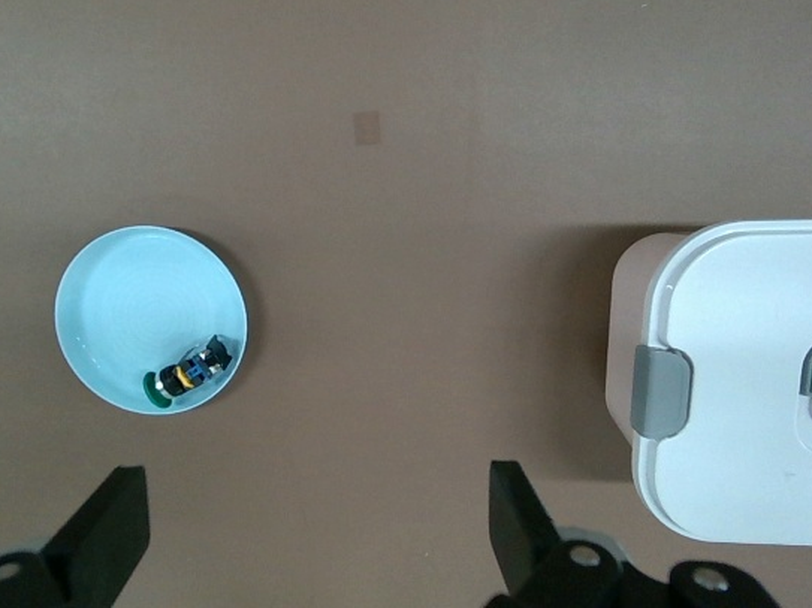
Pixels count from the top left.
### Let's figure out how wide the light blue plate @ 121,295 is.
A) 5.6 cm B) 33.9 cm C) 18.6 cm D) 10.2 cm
C)

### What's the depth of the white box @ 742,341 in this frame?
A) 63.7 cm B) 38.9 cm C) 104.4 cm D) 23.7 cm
B)

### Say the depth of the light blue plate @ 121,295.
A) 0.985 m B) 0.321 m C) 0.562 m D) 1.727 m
C)

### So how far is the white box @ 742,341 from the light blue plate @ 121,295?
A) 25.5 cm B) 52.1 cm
B)

